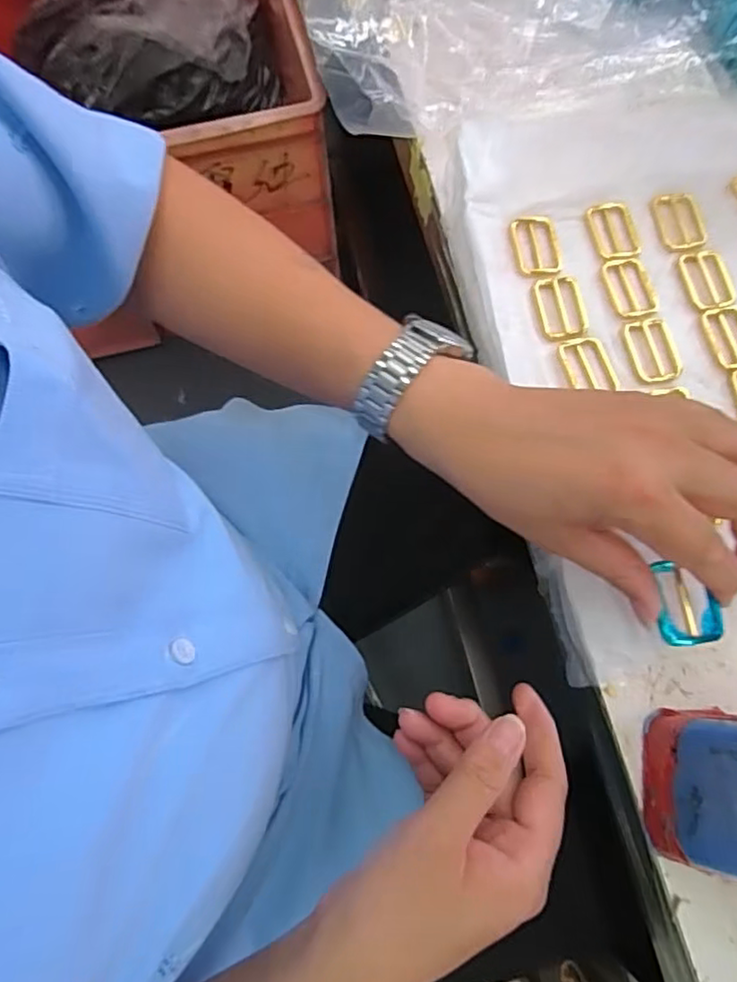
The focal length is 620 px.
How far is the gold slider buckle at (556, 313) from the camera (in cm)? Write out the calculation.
Endpoints: (550, 278), (567, 340)
Physical span ≈ 4.3 cm
Apparent span = √((567 - 550)² + (340 - 278)²) = 64 px
Distance = focal length × physical span / apparent span = 620 × 4.3 / 64 = 41.7 cm
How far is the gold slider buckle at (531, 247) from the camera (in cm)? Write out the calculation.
Endpoints: (535, 217), (535, 278)
Physical span ≈ 4.1 cm
Apparent span = 278 - 217 = 61 px
Distance = focal length × physical span / apparent span = 620 × 4.1 / 61 = 41.7 cm
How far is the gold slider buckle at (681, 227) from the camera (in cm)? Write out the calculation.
Endpoints: (668, 194), (688, 251)
Physical span ≈ 4.2 cm
Apparent span = √((688 - 668)² + (251 - 194)²) = 60 px
Distance = focal length × physical span / apparent span = 620 × 4.2 / 60 = 43.4 cm
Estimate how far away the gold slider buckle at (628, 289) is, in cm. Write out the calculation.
Endpoints: (618, 260), (639, 318)
Physical span ≈ 4.1 cm
Apparent span = √((639 - 618)² + (318 - 260)²) = 62 px
Distance = focal length × physical span / apparent span = 620 × 4.1 / 62 = 41.0 cm
